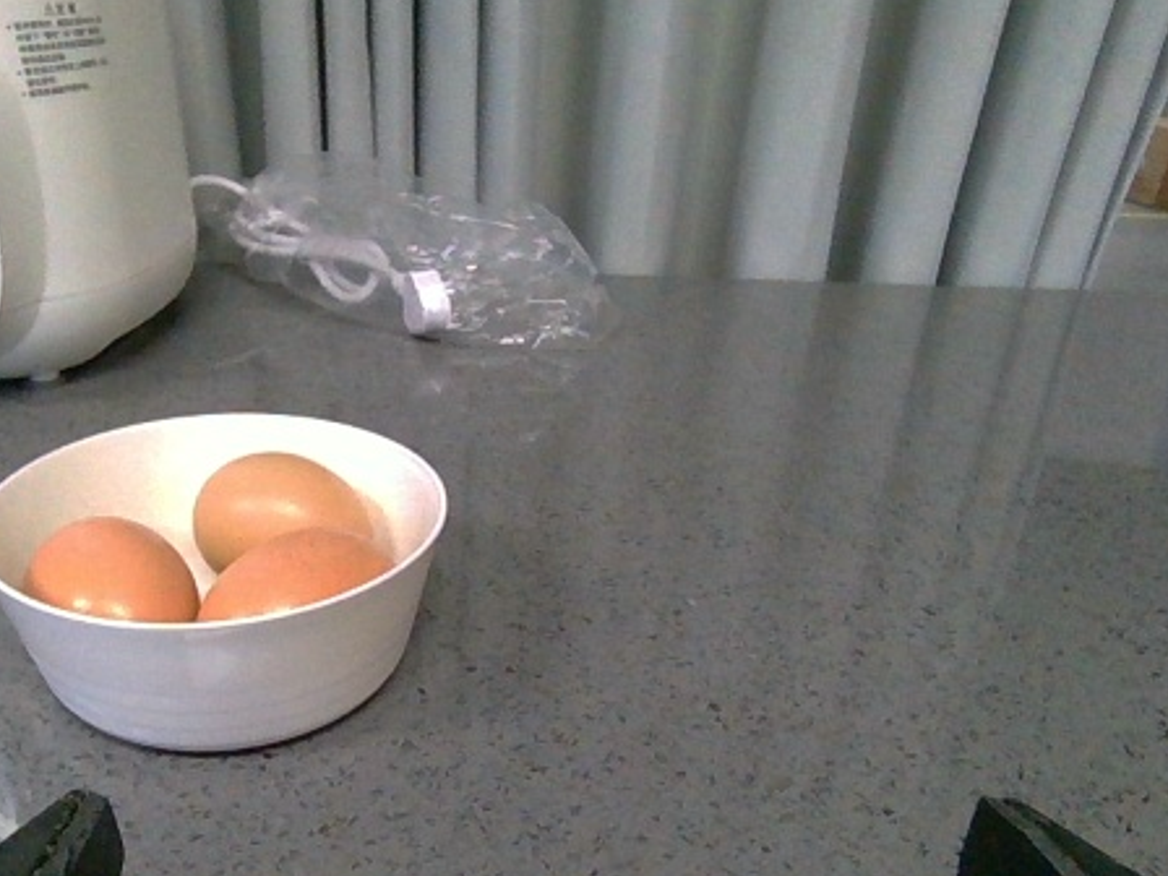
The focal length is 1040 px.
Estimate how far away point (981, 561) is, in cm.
34.4
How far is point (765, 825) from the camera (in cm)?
23.7
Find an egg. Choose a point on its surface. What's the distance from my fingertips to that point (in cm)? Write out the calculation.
Where the fingertips would meet: pixel (518, 824), depth ≈ 10.0 cm
Egg: pixel (108, 567), depth ≈ 24.9 cm
Forward = object depth − fingertip depth = 24.9 − 10.0 = 14.9 cm
Right of the fingertips ≈ -8.7 cm
Down from the fingertips ≈ -2.8 cm
Distance = √(forward² + right² + down²) = √(14.9² + (-8.7)² + (-2.8)²) = 17.5 cm
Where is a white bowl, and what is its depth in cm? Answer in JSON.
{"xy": [254, 681], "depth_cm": 23.3}
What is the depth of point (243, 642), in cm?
22.2
